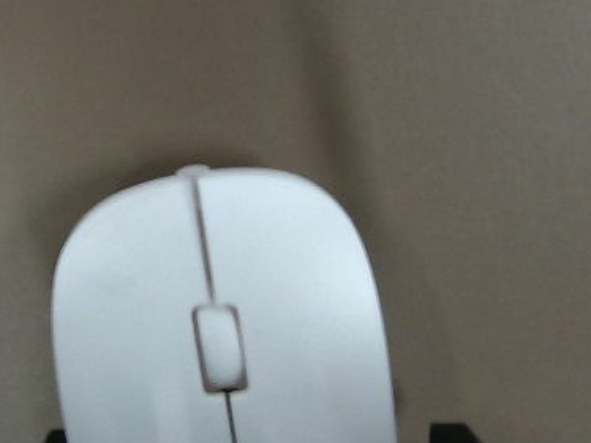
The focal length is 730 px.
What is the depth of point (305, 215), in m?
0.122
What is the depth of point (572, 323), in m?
0.150
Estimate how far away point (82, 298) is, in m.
0.123
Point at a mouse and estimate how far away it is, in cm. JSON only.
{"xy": [223, 366], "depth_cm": 12.5}
